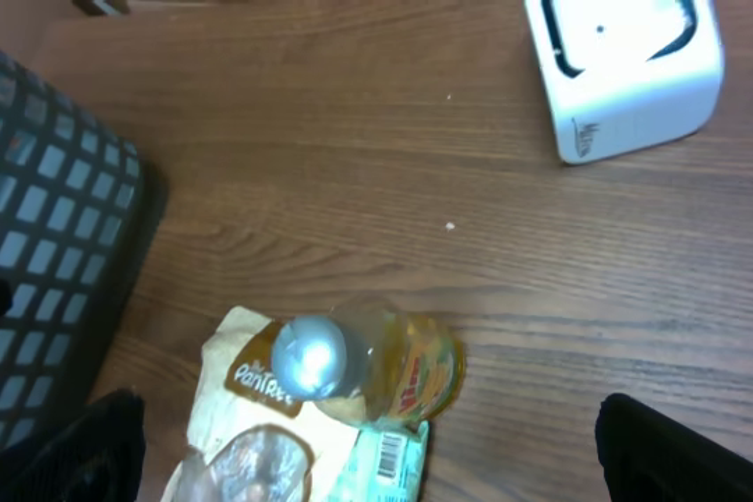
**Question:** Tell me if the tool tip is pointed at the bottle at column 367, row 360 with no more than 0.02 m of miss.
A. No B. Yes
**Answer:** A.

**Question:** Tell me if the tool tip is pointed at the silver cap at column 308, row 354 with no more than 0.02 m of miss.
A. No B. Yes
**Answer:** A.

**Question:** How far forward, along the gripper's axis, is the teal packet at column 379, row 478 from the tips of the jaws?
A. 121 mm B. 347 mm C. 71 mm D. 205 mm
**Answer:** A.

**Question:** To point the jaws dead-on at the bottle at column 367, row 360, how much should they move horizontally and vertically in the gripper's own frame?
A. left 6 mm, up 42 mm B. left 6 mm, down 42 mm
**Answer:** B.

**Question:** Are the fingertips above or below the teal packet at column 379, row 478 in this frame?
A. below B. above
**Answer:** B.

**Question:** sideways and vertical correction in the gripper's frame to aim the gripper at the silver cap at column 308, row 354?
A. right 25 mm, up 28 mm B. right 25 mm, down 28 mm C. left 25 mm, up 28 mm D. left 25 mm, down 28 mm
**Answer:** D.

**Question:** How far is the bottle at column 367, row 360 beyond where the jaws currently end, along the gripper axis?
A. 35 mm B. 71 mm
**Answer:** B.

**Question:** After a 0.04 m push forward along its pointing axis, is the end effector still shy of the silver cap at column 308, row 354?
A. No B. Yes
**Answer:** B.

